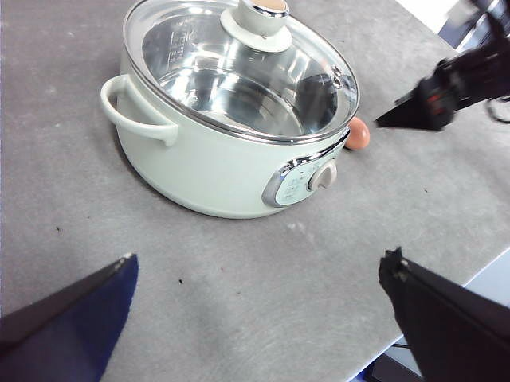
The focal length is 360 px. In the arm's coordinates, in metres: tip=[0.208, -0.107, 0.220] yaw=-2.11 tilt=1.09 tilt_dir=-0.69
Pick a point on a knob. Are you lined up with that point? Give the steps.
Knob: pixel (324, 175)
Spot straight below the gripper: below the image
Offset right in the image ≈ 0.102 m
Offset up in the image ≈ 0.181 m
Image right, in the arm's axes = (cos(yaw), sin(yaw)) = (cos(-2.11), sin(-2.11)) = (-0.513, -0.858)
Image up, in the arm's axes = (-sin(yaw), cos(yaw)) = (0.858, -0.513)
Move = offset right * image right + offset up * image up = 0.102 * (-0.513, -0.858) + 0.181 * (0.858, -0.513) = (0.103, -0.180) m
Target = tip + move = (0.208, -0.107) + (0.103, -0.180) = (0.311, -0.287) m
Length of the move = sqrt(0.103^2 + (-0.180)^2) = 0.207 m
Lined up (within 0.02 m)? 0.207 >= 0.02, so no
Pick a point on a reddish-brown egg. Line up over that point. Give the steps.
Reddish-brown egg: pixel (358, 139)
Spot straight below the gripper: below the image
Offset right in the image ≈ 0.201 m
Offset up in the image ≈ 0.334 m
Image right, in the arm's axes = (cos(yaw), sin(yaw)) = (cos(-2.11), sin(-2.11)) = (-0.513, -0.858)
Image up, in the arm's axes = (-sin(yaw), cos(yaw)) = (0.858, -0.513)
Move = offset right * image right + offset up * image up = 0.201 * (-0.513, -0.858) + 0.334 * (0.858, -0.513) = (0.183, -0.344) m
Target = tip + move = (0.208, -0.107) + (0.183, -0.344) = (0.391, -0.451) m
Length of the move = sqrt(0.183^2 + (-0.344)^2) = 0.390 m
Lined up before moving (within 0.02 m)? 0.390 >= 0.02, so no
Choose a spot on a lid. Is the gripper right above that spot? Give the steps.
Lid: pixel (292, 95)
Spot straight below the gripper: below the image
Offset right in the image ≈ 0.083 m
Offset up in the image ≈ 0.332 m
Image right, in the arm's axes = (cos(yaw), sin(yaw)) = (cos(-2.11), sin(-2.11)) = (-0.513, -0.858)
Image up, in the arm's axes = (-sin(yaw), cos(yaw)) = (0.858, -0.513)
Move = offset right * image right + offset up * image up = 0.083 * (-0.513, -0.858) + 0.332 * (0.858, -0.513) = (0.242, -0.242) m
Target = tip + move = (0.208, -0.107) + (0.242, -0.242) = (0.450, -0.349) m
Length of the move = sqrt(0.242^2 + (-0.242)^2) = 0.342 m
Lined up (within 0.02 m)? 0.342 >= 0.02, so no
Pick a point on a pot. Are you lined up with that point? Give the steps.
Pot: pixel (237, 101)
Spot straight below the gripper: below the image
Offset right in the image ≈ 0.017 m
Offset up in the image ≈ 0.330 m
Image right, in the arm's axes = (cos(yaw), sin(yaw)) = (cos(-2.11), sin(-2.11)) = (-0.513, -0.858)
Image up, in the arm's axes = (-sin(yaw), cos(yaw)) = (0.858, -0.513)
Move = offset right * image right + offset up * image up = 0.017 * (-0.513, -0.858) + 0.330 * (0.858, -0.513) = (0.274, -0.184) m
Target = tip + move = (0.208, -0.107) + (0.274, -0.184) = (0.482, -0.291) m
Length of the move = sqrt(0.274^2 + (-0.184)^2) = 0.330 m
Lined up (within 0.02 m)? 0.330 >= 0.02, so no
